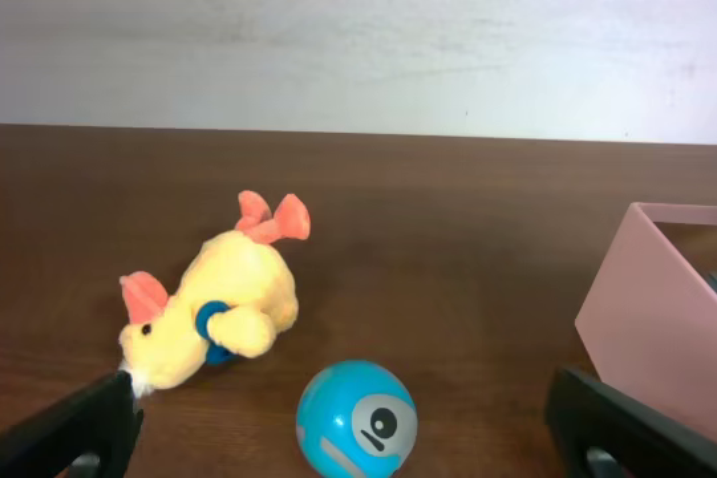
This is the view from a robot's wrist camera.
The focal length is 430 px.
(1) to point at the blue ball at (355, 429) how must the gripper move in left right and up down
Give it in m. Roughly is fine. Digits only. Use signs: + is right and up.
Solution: 0.00, -0.08
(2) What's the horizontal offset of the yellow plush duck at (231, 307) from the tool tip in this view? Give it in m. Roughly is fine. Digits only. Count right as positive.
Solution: -0.07
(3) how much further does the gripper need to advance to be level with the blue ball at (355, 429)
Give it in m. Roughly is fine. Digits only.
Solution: 0.06
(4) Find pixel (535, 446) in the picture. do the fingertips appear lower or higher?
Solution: higher
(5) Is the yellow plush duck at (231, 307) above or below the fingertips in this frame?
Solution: above
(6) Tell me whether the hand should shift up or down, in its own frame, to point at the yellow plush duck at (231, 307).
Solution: down
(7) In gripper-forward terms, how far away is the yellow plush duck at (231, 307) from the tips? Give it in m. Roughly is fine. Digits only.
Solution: 0.14
